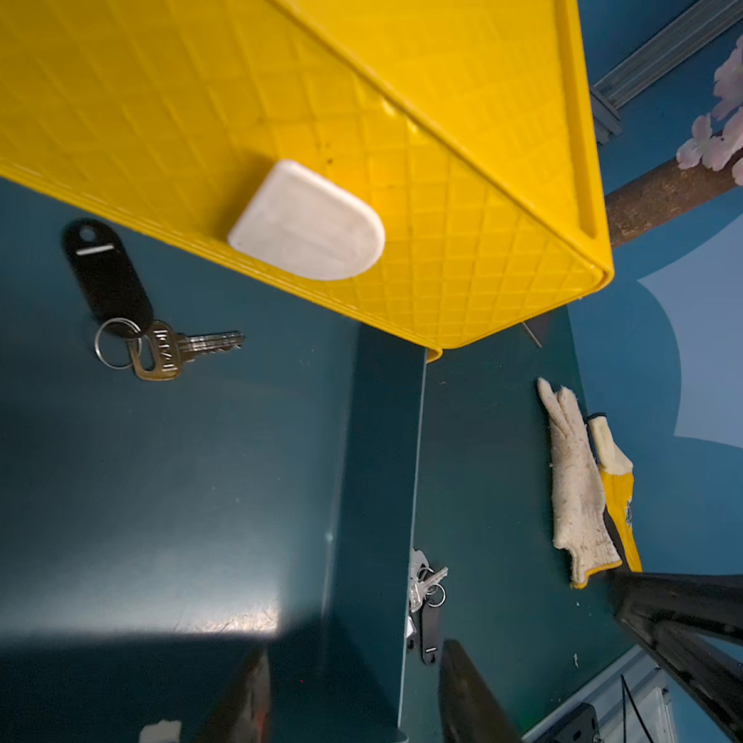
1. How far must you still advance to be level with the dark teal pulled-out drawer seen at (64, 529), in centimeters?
5.9
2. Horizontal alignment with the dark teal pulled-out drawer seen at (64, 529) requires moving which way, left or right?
left
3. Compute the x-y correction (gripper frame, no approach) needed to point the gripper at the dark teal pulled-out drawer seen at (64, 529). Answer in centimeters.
left 11.0; down 2.5
